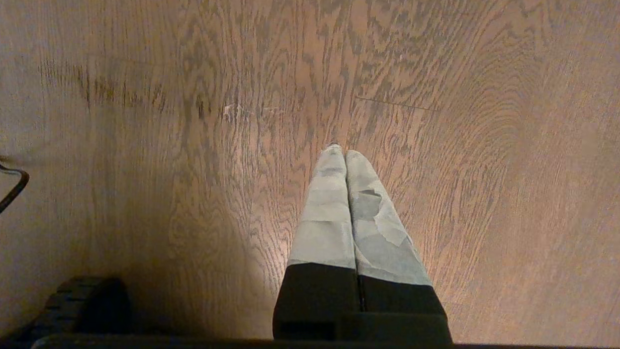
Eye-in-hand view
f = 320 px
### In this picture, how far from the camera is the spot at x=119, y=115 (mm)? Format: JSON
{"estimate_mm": 486}

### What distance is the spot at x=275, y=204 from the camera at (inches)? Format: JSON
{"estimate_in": 20.6}

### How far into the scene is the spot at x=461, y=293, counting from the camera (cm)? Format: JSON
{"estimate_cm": 56.8}

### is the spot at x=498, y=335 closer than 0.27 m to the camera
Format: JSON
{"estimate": false}

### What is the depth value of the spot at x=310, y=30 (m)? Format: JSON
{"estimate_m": 0.457}

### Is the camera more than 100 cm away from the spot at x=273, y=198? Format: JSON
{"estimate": false}

